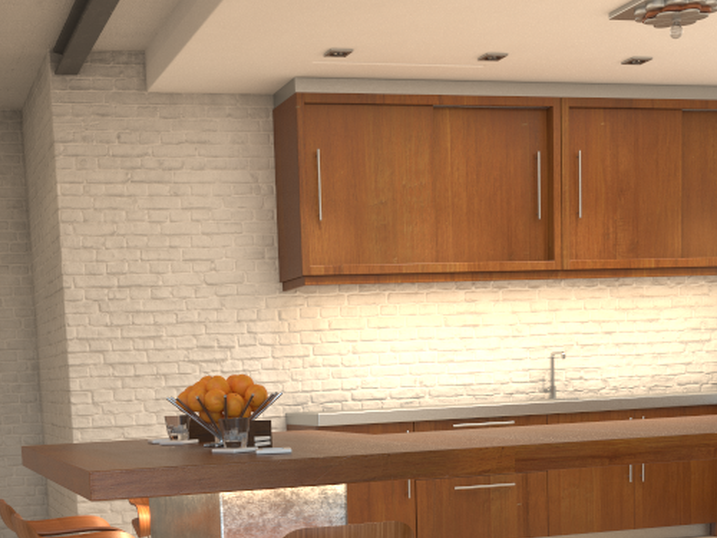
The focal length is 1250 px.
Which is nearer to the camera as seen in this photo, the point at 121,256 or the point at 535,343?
the point at 121,256

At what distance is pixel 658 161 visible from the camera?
832cm

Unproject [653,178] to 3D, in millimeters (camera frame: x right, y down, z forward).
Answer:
(1815, -519, 8304)

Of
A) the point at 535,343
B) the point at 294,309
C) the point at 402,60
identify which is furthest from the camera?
the point at 535,343

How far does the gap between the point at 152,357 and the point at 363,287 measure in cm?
141

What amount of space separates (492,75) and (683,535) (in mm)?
3088

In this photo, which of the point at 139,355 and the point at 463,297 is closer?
the point at 139,355

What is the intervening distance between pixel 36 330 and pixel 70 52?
2.43 meters

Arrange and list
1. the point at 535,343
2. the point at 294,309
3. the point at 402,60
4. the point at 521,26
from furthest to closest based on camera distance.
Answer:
the point at 535,343 → the point at 294,309 → the point at 402,60 → the point at 521,26

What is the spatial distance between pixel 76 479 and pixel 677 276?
19.2ft

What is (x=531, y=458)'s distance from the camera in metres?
3.34

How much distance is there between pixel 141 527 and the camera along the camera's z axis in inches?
173

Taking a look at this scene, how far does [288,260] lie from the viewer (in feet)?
25.1

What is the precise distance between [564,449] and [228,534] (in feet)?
3.06

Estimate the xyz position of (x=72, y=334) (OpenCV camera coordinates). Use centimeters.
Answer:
(-167, 37, 735)

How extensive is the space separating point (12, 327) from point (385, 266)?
284 cm

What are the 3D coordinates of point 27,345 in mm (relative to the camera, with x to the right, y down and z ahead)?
(-2317, 506, 8755)

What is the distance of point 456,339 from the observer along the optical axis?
323 inches

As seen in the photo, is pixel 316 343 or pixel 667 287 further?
pixel 667 287

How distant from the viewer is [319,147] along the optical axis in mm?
7540

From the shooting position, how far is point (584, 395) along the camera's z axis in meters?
8.50

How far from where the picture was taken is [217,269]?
7.70 m

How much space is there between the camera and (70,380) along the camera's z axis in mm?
7316
